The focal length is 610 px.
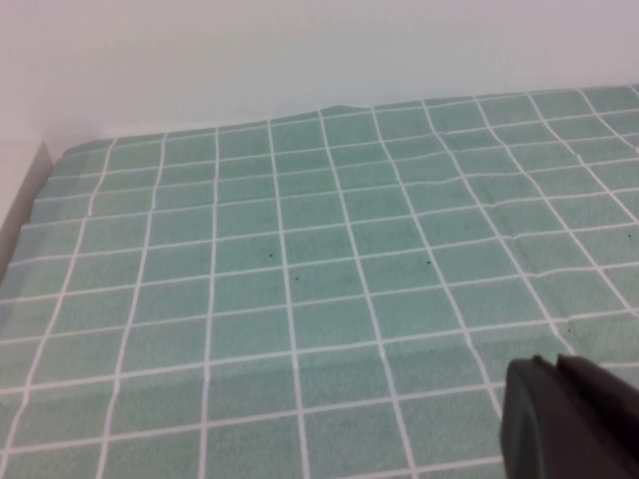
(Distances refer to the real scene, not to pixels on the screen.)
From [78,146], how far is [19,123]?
0.051 metres

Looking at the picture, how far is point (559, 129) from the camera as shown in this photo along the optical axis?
0.522m

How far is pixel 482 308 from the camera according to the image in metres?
0.353

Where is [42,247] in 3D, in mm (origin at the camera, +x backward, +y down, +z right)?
(-420, 2, -191)

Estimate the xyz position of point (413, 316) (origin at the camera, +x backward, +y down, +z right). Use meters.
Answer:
(-0.351, 0.041, 0.053)

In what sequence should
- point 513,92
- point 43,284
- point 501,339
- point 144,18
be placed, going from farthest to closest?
point 513,92 → point 144,18 → point 43,284 → point 501,339

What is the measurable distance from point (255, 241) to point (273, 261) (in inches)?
1.05

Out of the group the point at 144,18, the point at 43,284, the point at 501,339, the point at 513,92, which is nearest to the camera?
the point at 501,339

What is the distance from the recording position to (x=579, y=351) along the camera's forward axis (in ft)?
1.063

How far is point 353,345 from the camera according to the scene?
336mm

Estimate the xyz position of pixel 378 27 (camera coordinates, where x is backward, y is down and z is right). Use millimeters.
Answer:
(-512, -183, 48)

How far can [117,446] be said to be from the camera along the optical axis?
0.960ft

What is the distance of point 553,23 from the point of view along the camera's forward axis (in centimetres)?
53.1

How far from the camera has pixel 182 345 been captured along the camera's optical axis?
1.124 feet

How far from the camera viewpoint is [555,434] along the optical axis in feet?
0.277

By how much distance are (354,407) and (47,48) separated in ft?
1.248

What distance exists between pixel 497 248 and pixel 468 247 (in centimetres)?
1.8

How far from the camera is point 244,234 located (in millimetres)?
425

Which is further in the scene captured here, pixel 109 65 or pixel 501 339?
pixel 109 65

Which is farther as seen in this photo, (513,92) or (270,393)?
(513,92)

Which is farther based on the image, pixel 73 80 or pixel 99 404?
pixel 73 80

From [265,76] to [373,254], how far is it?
21.7cm

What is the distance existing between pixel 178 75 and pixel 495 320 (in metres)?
0.335
